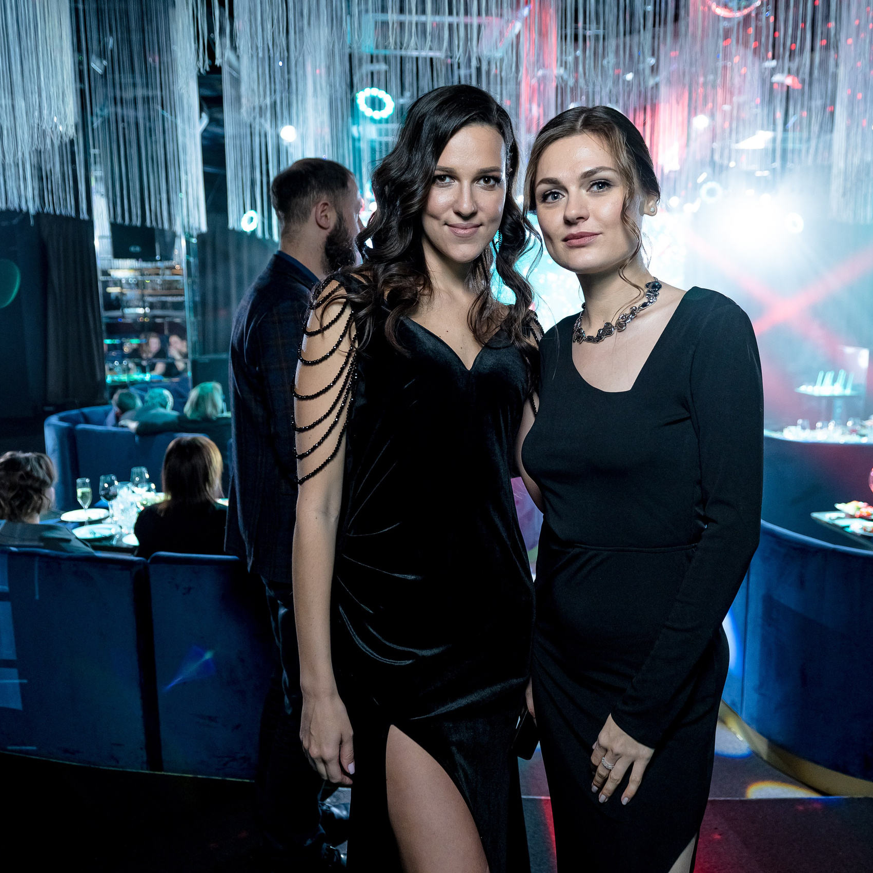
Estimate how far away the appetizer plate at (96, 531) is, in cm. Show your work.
Edges: (73, 534), (120, 529)
Real size ≈ 19.4 cm
Size in the image = √((120 - 73)² + (534 - 529)²) = 47 px
Focal length ≈ 870 px
Distance = focal length · real size / size in the image = 870 · 19.4 / 47 = 359.1 cm
